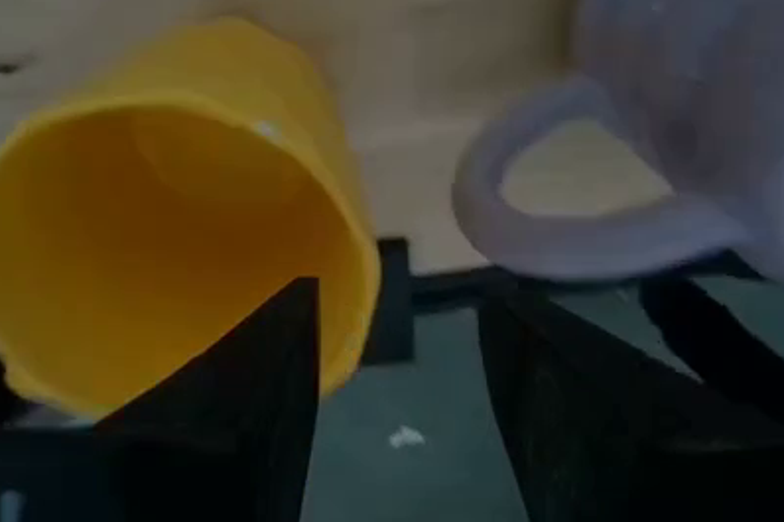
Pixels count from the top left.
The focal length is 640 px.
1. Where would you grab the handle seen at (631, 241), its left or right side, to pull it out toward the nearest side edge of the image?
Right
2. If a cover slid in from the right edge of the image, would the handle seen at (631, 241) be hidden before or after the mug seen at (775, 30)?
After
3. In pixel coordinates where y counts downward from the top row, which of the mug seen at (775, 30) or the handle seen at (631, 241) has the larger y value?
The handle
